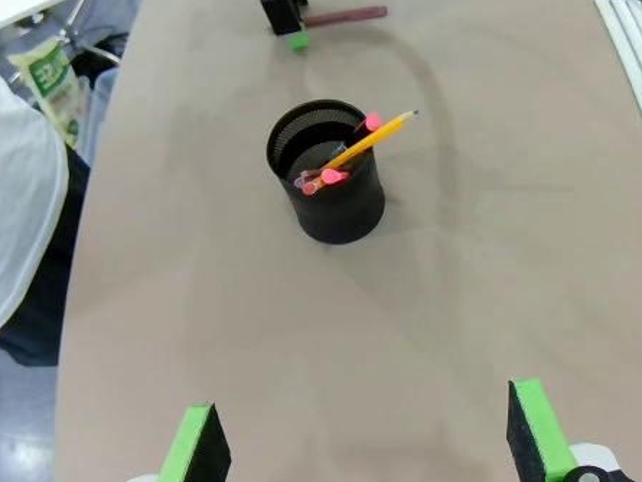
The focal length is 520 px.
Please estimate how far the surface at (188,381) lies from the surface at (537,205). Round it. Write numbers in words. Answer: fourteen inches
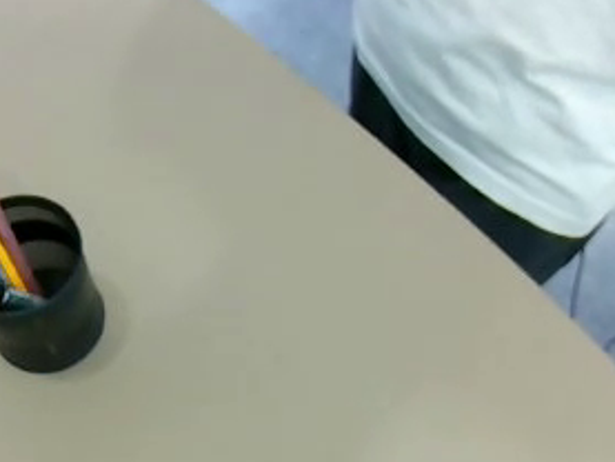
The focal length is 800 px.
Please estimate how far the surface at (567,218) lies from the surface at (118,174). Round it. Write numbers in words. Answer: seventeen inches
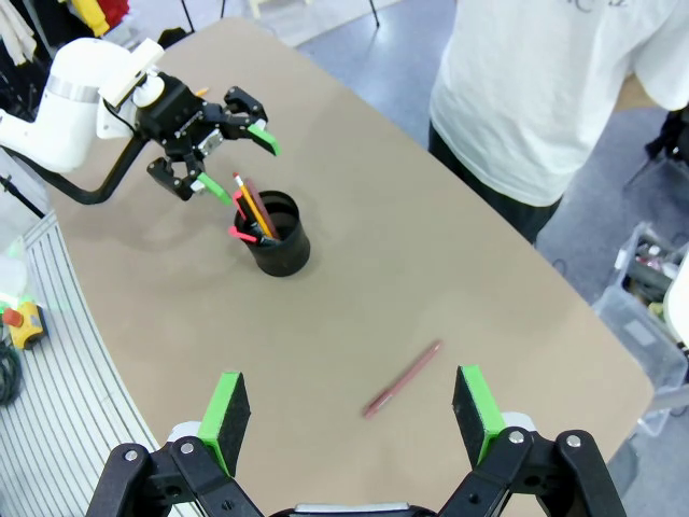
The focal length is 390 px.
Please estimate how far the surface at (377,307) lies from the yellow-orange stick @ (255,210). Round it. Write numbers in words. Answer: eight inches
